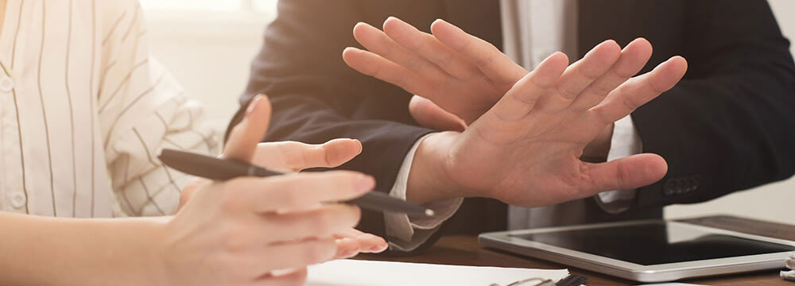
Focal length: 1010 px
the black pen near (250, 170)/the spot at pixel (523, 195) closer to camera: The black pen near (250, 170)
farther from viewpoint the spot at pixel (227, 211) vs the spot at pixel (482, 147): The spot at pixel (482, 147)
the spot at pixel (222, 226) observed depth: 49 centimeters
spatial distance the spot at pixel (227, 211) to the black pen near (250, 170): 2 centimeters
the spot at pixel (222, 226) distance from the spot at pixel (482, 147): 25 centimeters
